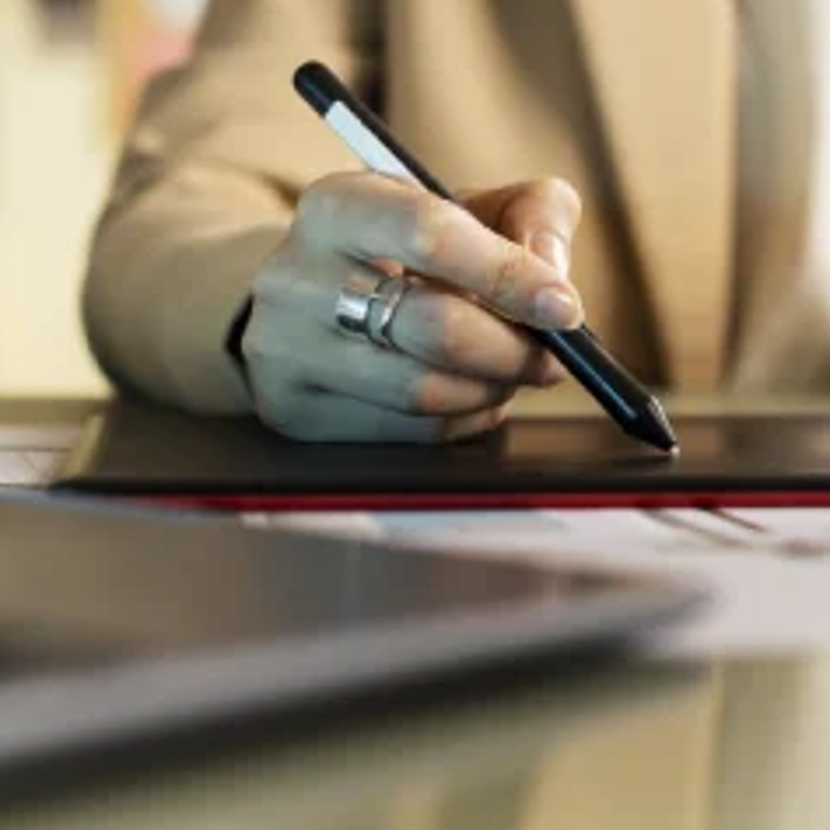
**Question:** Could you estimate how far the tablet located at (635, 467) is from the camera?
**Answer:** Approx. 70.5 cm

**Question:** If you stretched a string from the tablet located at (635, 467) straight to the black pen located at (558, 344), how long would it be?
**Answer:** Approx. 6.6 cm

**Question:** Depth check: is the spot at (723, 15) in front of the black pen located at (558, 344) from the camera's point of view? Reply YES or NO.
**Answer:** NO

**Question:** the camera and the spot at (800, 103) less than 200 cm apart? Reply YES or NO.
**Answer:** YES

